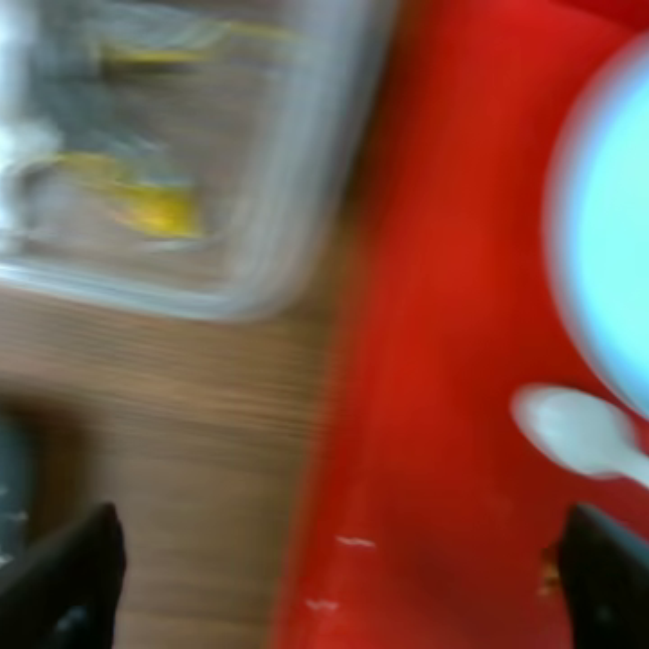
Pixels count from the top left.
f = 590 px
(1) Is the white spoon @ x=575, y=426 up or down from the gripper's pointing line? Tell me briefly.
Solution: The gripper should go down.
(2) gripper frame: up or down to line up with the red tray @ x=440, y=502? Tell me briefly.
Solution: Move down.
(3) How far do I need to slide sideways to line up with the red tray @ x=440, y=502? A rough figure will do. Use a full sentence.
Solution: The side offset from the fingertips to the red tray works out to 4 cm right.
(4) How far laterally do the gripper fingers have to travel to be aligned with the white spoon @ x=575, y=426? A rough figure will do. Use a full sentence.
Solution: Measured left/right from the fingertips, the white spoon sits 10 cm right.
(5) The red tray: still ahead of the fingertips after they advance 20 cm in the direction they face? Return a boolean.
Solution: false
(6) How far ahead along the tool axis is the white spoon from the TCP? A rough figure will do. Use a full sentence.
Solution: In the pointing direction, the distance still to close between the jaws and the white spoon is 14 cm.
